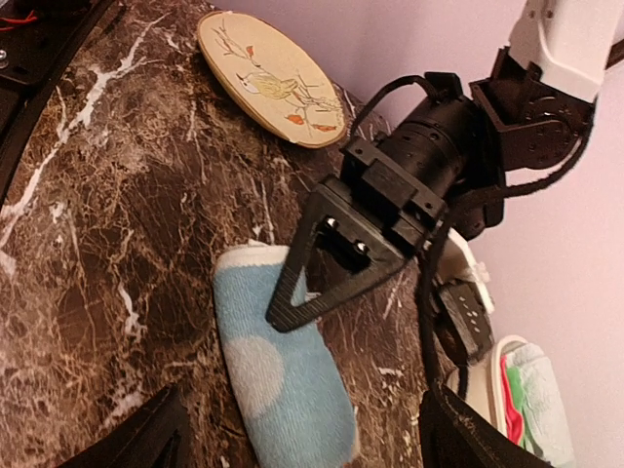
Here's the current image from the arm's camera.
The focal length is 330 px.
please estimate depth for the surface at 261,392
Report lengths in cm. 16.3 cm
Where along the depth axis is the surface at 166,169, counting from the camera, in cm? 21.2 cm
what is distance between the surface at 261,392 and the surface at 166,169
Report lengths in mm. 155 mm
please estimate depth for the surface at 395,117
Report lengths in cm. 62.2 cm
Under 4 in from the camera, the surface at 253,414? no
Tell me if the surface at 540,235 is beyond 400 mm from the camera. yes
